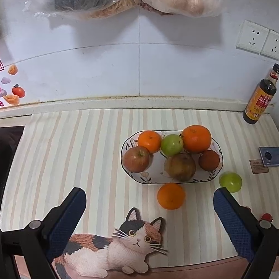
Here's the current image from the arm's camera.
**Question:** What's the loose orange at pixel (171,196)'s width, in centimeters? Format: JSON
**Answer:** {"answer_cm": 6.5}

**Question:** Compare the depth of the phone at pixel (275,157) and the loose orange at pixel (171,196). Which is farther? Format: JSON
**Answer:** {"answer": "phone"}

